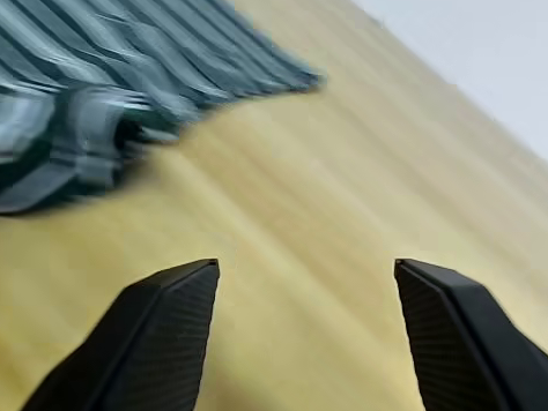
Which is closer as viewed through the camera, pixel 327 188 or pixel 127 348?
pixel 127 348

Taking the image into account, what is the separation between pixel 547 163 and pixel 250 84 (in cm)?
53.4

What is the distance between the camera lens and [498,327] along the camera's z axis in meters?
0.057

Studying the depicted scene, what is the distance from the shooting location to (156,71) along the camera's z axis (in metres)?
0.225

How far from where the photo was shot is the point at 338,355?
0.446 feet

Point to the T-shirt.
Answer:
(56, 87)

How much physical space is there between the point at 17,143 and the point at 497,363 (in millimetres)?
154

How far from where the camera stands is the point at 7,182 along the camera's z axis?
0.124 meters

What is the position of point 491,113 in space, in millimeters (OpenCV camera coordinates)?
(372, -157, 584)

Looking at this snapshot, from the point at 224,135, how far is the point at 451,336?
0.170 m

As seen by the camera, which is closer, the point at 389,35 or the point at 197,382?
the point at 197,382

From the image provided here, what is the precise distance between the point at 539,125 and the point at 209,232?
61.9 cm

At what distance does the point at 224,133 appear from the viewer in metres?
0.208

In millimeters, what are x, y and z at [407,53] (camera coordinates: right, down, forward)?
(221, -250, 585)

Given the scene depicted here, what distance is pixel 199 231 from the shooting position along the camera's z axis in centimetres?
15.0

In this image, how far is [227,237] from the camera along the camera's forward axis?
15.5 centimetres

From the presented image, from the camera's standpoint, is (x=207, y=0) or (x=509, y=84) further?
(x=509, y=84)

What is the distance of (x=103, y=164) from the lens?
146 millimetres
